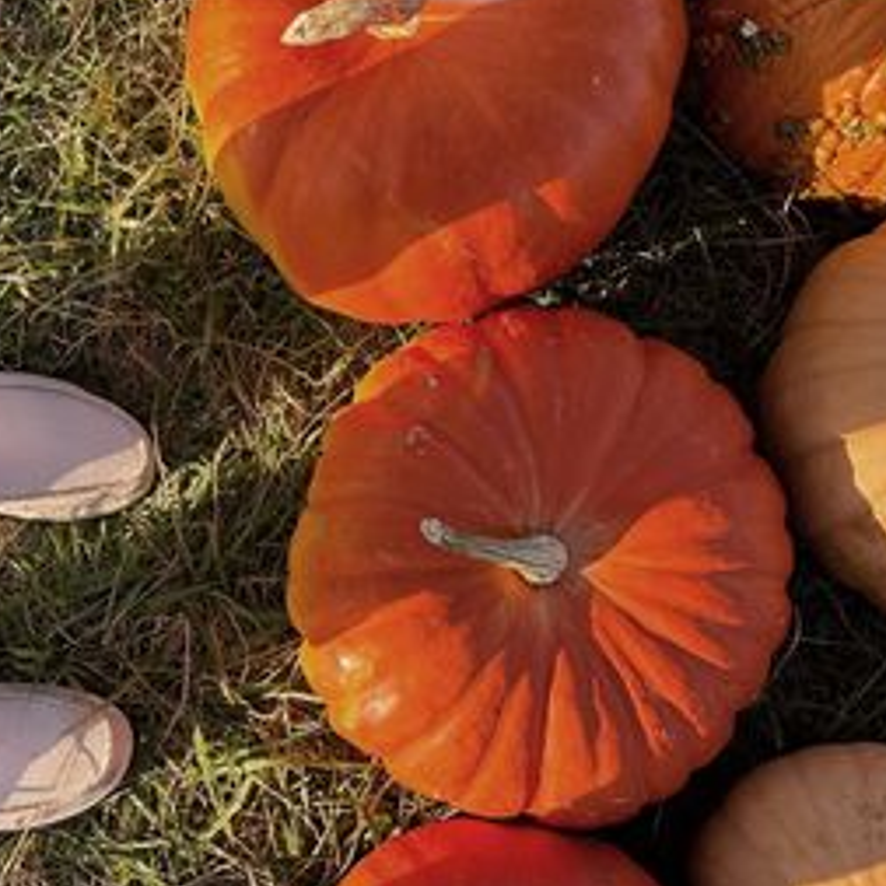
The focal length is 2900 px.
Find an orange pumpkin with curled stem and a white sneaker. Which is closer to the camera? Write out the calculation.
Orange pumpkin with curled stem: pixel (541, 565), depth ≈ 184.8 cm
White sneaker: pixel (5, 754), depth ≈ 209.5 cm
Depths: 184.8 < 209.5
Answer: orange pumpkin with curled stem
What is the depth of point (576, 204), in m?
1.887
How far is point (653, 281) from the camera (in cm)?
210.0
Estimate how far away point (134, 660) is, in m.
2.168
